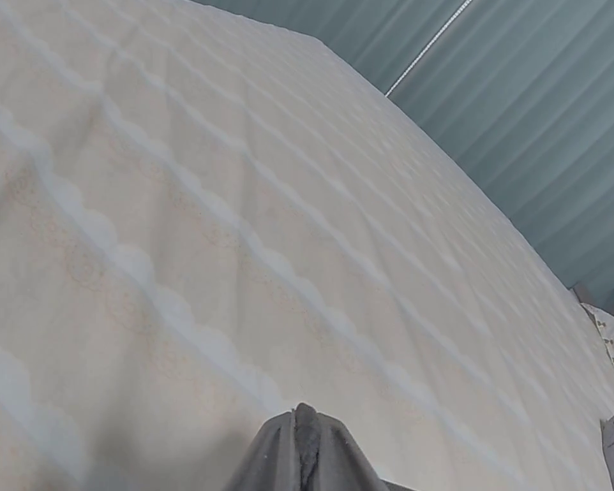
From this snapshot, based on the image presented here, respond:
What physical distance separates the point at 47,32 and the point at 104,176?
193mm

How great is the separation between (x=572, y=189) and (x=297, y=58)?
136.0 centimetres

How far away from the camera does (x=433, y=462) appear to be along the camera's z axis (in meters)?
0.183

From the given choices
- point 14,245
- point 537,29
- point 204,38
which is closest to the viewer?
point 14,245

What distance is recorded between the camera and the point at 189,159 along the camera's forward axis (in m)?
0.228

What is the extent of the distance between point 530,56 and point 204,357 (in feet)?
5.211

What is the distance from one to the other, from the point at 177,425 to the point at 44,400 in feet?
0.172

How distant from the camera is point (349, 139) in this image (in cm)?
47.5

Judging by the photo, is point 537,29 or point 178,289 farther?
point 537,29

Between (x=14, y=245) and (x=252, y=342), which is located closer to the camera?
(x=14, y=245)

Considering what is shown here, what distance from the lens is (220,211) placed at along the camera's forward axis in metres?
0.213

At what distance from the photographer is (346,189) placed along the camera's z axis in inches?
13.91

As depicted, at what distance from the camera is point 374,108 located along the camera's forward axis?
76.7cm

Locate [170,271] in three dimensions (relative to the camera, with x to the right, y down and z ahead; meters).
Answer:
(-0.070, 0.013, 0.162)

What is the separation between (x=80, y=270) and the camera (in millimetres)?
132

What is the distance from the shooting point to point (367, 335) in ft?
0.734

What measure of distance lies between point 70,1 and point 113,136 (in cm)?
25.1

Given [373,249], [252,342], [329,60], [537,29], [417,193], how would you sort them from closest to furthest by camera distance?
[252,342] → [373,249] → [417,193] → [329,60] → [537,29]

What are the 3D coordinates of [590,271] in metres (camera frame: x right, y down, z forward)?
(1.447, 0.128, 1.369)

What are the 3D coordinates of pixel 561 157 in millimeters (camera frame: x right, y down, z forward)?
(1114, -390, 1206)

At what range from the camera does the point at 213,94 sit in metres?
0.316

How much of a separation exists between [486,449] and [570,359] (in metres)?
0.502

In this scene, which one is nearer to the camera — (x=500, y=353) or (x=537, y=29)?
(x=500, y=353)
